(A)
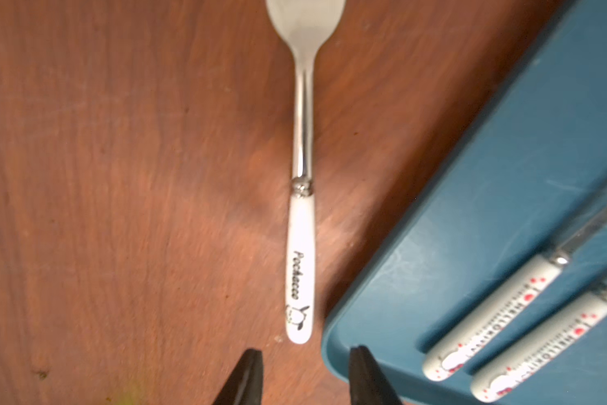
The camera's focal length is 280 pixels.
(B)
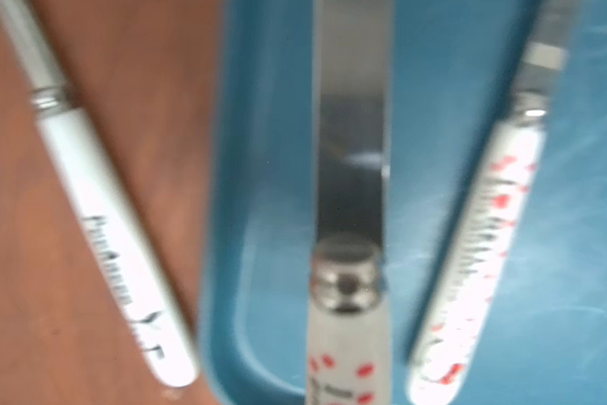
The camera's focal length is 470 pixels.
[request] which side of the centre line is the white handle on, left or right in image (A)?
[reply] right
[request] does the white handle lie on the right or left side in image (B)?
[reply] left
